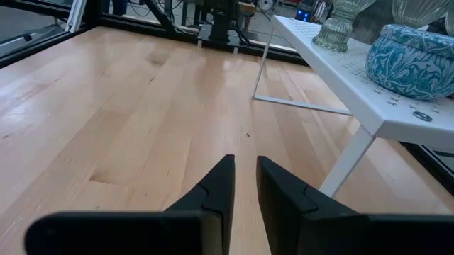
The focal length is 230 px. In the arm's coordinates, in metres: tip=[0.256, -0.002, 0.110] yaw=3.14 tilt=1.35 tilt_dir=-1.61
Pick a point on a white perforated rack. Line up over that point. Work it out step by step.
White perforated rack: at (385, 110)
Going straight down, the gripper lands: below the picture
Gap right in the picture ≈ 0.078 m
Gap up in the picture ≈ 0.035 m
Picture right, in the arm's axes = (cos(yaw), sin(yaw)) = (cos(3.14), sin(3.14)) = (-1.000, 0.002)
Picture up, in the arm's axes = (-sin(yaw), cos(yaw)) = (-0.002, -1.000)
Move = gap right × picture right + gap up × picture up = 0.078 × (-1.000, 0.002) + 0.035 × (-0.002, -1.000) = (-0.078, -0.035) m
New position = tip + move = (0.256, -0.002) + (-0.078, -0.035) = (0.178, -0.037) m
Length of the move = √((-0.078)² + (-0.035)²) = 0.085 m
Lined up before the move (within 0.02 m)? 0.085 ≥ 0.02, so no
